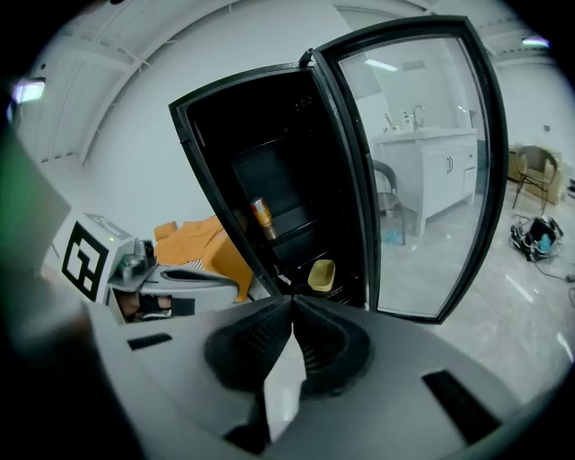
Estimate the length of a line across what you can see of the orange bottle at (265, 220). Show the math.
True size: about 19.3 cm
Opposite edges: (254, 198), (274, 238)
Size in pixels = sqrt((274 - 254)^2 + (238 - 198)^2) = 45 px
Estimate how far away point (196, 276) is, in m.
0.151
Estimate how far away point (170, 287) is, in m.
0.094
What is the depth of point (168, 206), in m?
1.153
